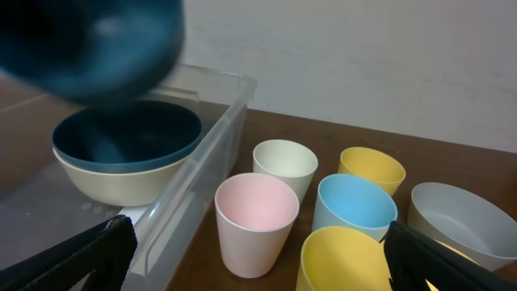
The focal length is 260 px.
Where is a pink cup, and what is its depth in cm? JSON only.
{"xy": [258, 212], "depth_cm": 28.6}
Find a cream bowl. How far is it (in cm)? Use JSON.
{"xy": [121, 190], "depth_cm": 27.3}
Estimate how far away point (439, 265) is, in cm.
6.5
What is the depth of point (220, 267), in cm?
26.9
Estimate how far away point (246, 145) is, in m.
0.49
